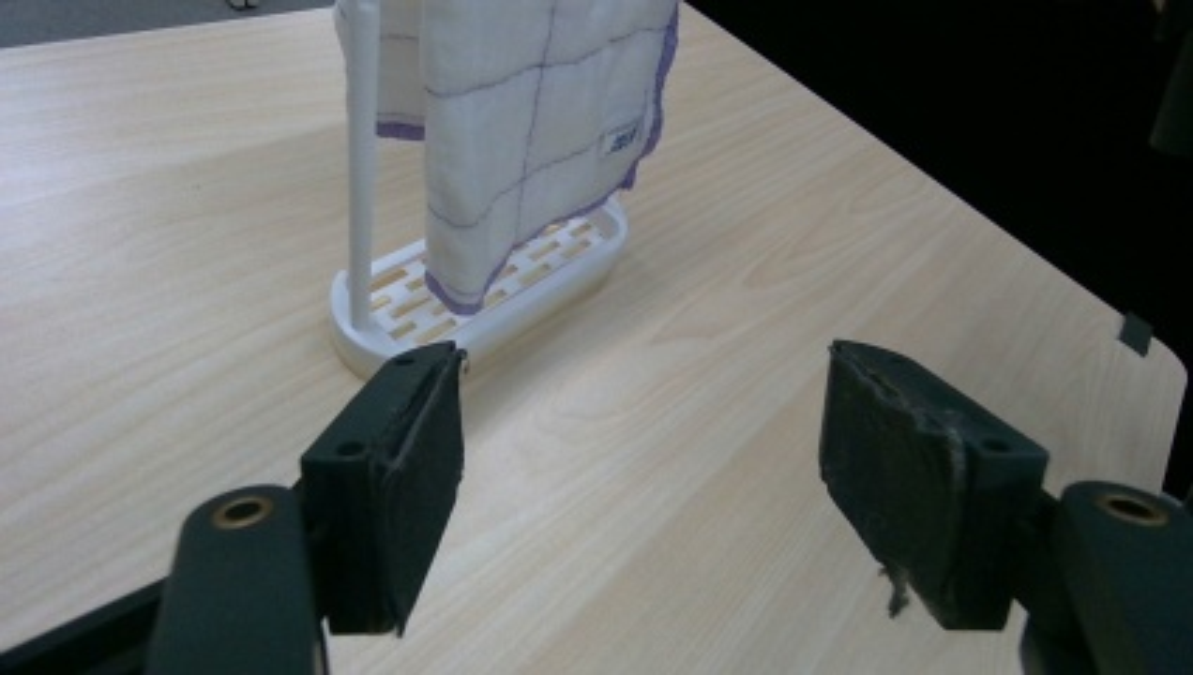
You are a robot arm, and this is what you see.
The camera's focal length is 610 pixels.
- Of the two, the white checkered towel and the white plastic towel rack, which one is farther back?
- the white plastic towel rack
